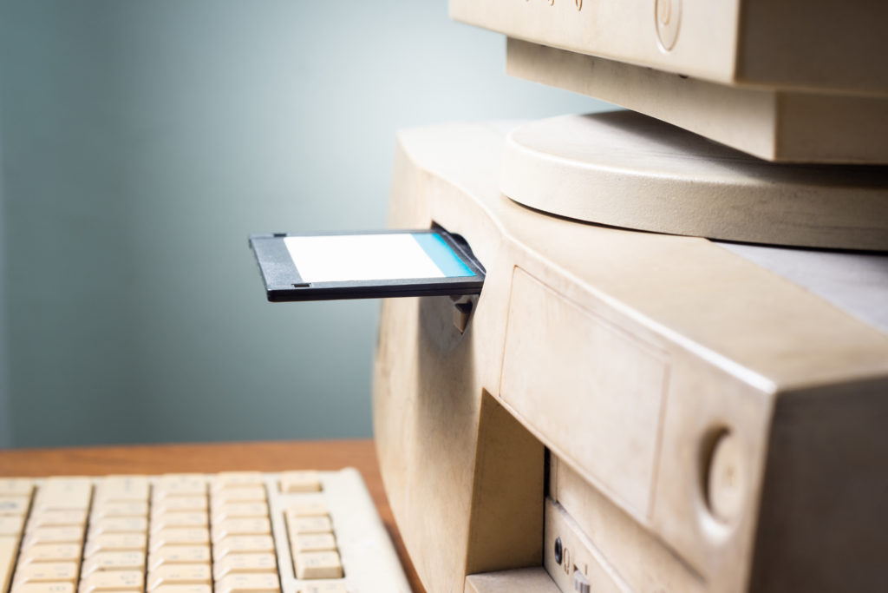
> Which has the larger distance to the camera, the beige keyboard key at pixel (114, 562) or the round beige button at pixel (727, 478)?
the beige keyboard key
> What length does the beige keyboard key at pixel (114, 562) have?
roughly 19 millimetres
